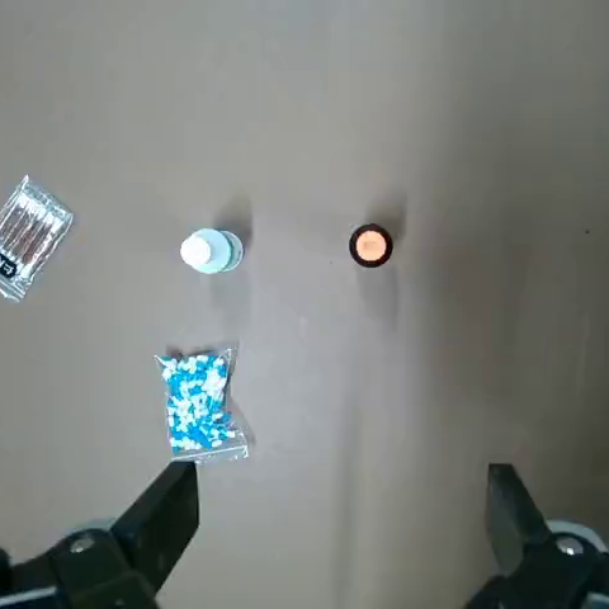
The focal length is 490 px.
Input: How far would my fingertips travel in a straight line to get to the white bottle in inches?
Output: Approx. 14.5 inches.
